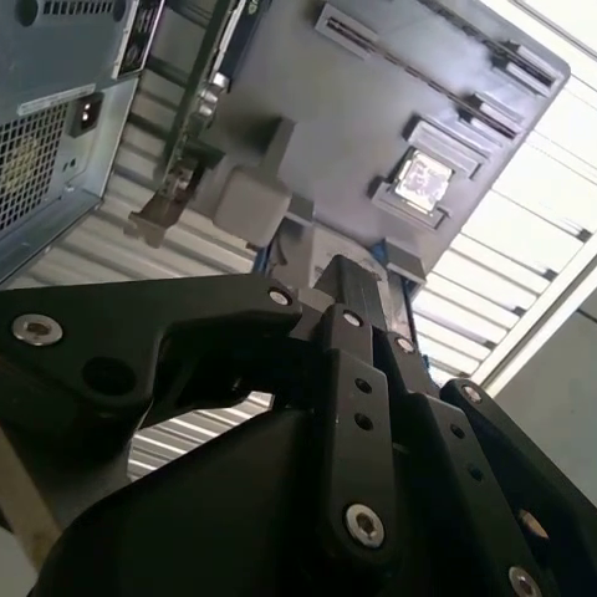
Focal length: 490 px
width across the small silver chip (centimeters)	3.5
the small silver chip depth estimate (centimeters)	34.0
